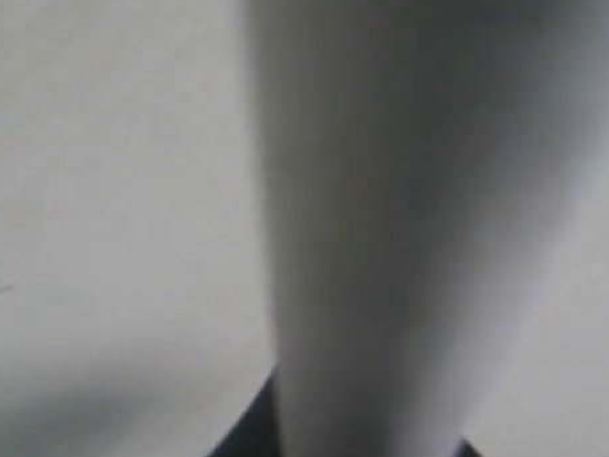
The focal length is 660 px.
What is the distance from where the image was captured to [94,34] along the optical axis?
0.105 meters

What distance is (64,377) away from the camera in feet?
0.470

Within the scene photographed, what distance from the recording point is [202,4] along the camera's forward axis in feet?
0.348

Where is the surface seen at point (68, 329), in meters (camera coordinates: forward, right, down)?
(0.137, -0.047, 0.020)

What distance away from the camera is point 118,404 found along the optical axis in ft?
0.498

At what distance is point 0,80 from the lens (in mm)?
106

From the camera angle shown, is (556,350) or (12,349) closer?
(12,349)

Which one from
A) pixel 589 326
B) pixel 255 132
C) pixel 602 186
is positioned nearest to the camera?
pixel 255 132

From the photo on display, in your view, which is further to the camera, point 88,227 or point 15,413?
point 15,413

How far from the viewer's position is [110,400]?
15.0 centimetres

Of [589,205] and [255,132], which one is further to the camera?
[589,205]

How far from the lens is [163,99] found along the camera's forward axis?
11.4 cm

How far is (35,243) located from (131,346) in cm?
3.2

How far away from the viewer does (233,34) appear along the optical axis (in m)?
0.110

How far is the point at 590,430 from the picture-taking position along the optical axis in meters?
0.213

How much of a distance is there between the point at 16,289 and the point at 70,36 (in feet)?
0.166

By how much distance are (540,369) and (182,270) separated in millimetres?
111

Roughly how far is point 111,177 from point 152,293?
0.093 ft

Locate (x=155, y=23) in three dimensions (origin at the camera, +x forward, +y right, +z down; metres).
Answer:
(0.106, -0.023, -0.032)

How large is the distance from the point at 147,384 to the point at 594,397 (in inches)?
5.42

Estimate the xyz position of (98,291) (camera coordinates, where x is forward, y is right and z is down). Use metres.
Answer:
(0.133, -0.041, 0.013)

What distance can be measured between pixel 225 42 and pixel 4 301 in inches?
2.56

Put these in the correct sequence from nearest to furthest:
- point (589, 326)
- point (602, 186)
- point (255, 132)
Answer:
point (255, 132) → point (602, 186) → point (589, 326)
